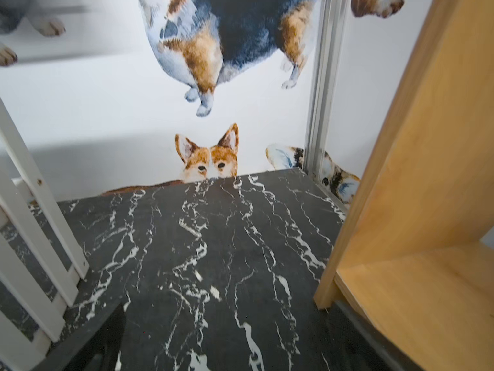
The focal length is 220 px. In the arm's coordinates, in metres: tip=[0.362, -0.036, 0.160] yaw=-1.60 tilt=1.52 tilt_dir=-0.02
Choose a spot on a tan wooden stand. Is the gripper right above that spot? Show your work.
Tan wooden stand: pixel (447, 161)
Spot straight below the gripper: below the image
Error right in the image: about 0.139 m
Error up in the image: about 0.070 m
Image right, in the arm's axes = (cos(yaw), sin(yaw)) = (cos(-1.60), sin(-1.60)) = (-0.029, -1.000)
Image up, in the arm's axes = (-sin(yaw), cos(yaw)) = (1.000, -0.029)
Move = error right * image right + error up * image up = 0.139 * (-0.029, -1.000) + 0.070 * (1.000, -0.029) = (0.066, -0.141) m
Target = tip + move = (0.362, -0.036) + (0.066, -0.141) = (0.428, -0.177) m
Distance to move = sqrt(0.066^2 + (-0.141)^2) = 0.156 m
Lined up (within 0.02 m)? 0.156 >= 0.02, so no
